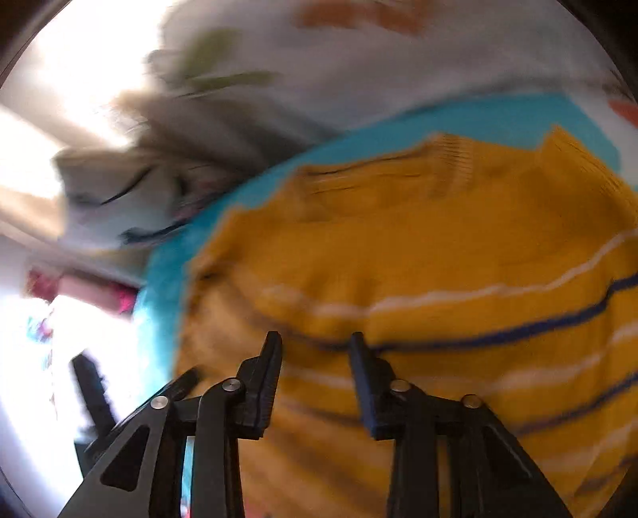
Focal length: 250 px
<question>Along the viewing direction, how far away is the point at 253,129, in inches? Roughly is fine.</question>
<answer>9 in</answer>
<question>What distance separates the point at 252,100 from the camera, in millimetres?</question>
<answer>157 mm</answer>
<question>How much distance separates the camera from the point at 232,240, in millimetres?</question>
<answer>219 mm</answer>
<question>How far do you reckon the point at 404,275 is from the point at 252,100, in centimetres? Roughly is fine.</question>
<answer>17 cm</answer>
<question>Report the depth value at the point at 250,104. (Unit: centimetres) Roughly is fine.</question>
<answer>17 cm</answer>
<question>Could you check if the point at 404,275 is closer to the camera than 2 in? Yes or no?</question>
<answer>no</answer>
